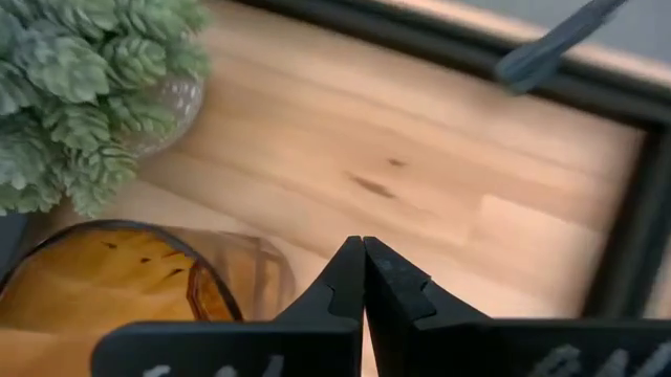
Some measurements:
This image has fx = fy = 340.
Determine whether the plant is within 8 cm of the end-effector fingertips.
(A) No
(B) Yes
A
